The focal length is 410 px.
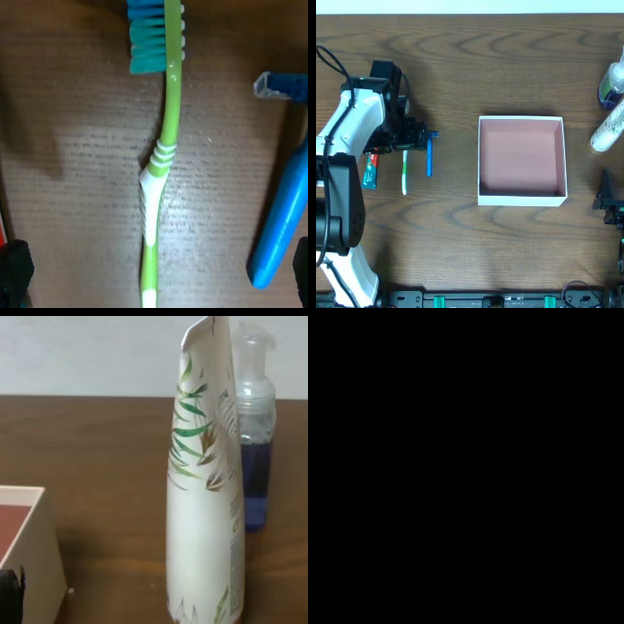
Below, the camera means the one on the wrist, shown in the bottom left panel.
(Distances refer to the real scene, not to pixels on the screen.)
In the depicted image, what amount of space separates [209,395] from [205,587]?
11.3cm

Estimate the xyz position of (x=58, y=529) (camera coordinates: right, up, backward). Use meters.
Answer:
(-0.081, -0.051, -0.380)

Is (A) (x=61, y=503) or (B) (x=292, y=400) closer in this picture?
(A) (x=61, y=503)

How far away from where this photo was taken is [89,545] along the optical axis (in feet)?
1.182

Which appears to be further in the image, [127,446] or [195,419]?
[127,446]

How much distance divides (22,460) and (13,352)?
19.8cm

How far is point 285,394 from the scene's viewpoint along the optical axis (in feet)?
1.926

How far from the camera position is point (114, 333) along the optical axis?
0.568m

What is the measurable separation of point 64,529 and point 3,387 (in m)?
0.329

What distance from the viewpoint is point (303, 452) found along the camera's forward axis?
46.6 centimetres

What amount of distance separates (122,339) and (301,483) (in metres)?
0.314

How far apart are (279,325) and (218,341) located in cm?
41.5

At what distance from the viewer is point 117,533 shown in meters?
0.372

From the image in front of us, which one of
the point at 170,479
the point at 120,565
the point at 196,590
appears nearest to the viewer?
the point at 170,479

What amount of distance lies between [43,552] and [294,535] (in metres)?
0.205

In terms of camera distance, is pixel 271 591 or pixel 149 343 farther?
pixel 149 343

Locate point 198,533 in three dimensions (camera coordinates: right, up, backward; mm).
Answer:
(23, -32, -213)

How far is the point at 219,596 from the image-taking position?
0.235 metres

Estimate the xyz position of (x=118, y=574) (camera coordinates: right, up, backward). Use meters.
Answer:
(-0.025, -0.081, -0.330)

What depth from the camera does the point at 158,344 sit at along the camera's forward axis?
568 mm

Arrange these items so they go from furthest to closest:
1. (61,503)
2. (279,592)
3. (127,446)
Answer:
(127,446) > (61,503) > (279,592)

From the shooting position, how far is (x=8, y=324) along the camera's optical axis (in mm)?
577

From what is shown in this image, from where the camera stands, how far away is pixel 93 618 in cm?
30.0
